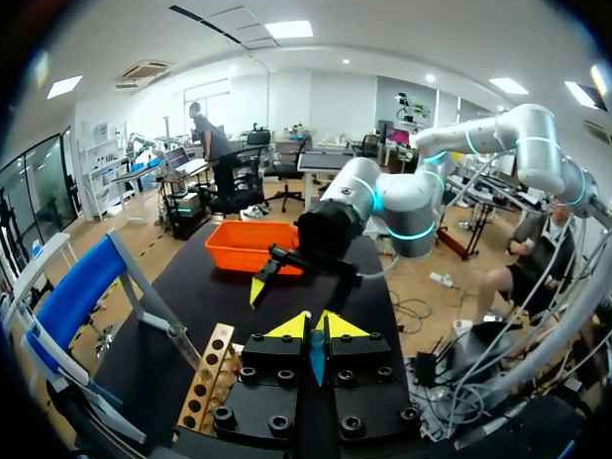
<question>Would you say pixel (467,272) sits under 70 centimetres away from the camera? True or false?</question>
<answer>False</answer>
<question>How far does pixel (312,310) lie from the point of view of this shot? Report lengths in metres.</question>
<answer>0.474 metres</answer>
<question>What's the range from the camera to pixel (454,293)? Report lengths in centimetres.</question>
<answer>143.4 centimetres</answer>
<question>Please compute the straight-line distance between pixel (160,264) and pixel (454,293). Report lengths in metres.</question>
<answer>2.761 metres</answer>
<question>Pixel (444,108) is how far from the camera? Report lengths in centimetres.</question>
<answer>395.7 centimetres</answer>
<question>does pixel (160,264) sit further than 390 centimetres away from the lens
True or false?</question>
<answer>False</answer>
